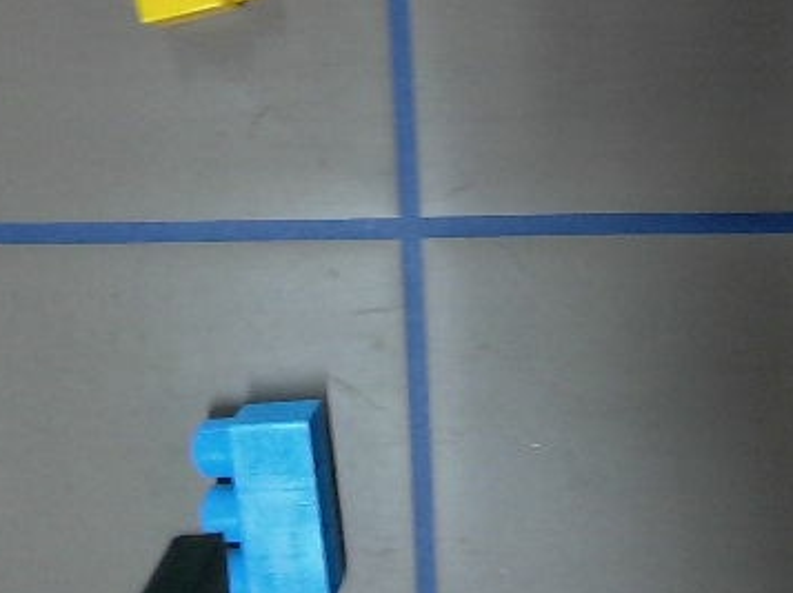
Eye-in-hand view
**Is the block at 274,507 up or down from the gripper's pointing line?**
down

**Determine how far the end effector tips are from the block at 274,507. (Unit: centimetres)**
roughly 33.6 cm

